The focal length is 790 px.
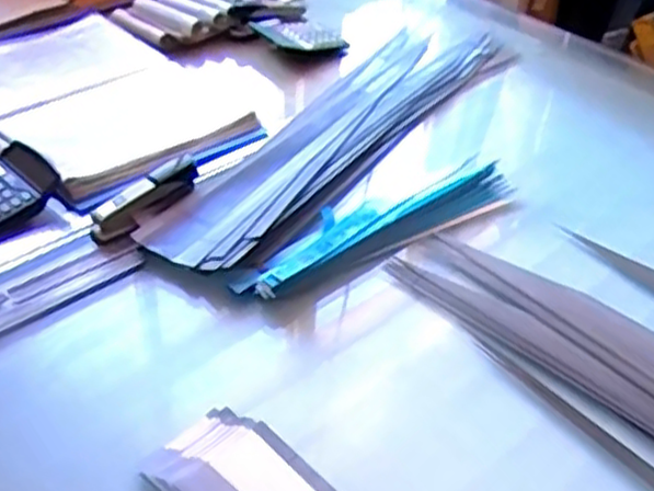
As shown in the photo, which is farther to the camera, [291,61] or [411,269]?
[291,61]

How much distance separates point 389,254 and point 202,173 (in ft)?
0.971

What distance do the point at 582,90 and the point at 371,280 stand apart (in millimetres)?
710

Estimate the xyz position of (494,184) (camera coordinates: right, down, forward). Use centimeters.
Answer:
(23.5, -8.5, 110.1)

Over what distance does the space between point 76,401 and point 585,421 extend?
0.525 meters

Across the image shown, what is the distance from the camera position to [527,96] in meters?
1.309

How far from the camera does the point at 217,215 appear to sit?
3.191 ft

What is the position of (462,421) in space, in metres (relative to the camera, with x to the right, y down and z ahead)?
(0.134, 0.173, 0.774)

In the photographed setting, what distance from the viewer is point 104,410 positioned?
0.838 meters

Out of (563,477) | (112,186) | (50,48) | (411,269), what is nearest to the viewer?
(563,477)

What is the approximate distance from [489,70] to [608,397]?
2.584ft

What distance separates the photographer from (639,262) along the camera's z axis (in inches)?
40.48

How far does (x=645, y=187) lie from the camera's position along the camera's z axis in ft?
3.701

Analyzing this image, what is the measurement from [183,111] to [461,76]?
0.504 metres

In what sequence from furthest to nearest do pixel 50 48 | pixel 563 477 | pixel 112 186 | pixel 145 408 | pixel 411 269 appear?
pixel 50 48 > pixel 112 186 > pixel 411 269 > pixel 145 408 > pixel 563 477

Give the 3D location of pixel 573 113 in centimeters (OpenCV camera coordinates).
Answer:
(40.6, -21.8, 128.7)

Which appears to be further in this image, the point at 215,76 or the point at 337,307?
the point at 215,76

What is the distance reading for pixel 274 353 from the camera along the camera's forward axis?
2.847ft

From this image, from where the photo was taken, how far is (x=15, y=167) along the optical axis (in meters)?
1.113

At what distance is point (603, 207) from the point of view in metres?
1.086

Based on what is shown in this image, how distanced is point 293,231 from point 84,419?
0.324 metres

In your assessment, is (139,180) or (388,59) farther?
(388,59)

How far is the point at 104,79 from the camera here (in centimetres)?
129.0
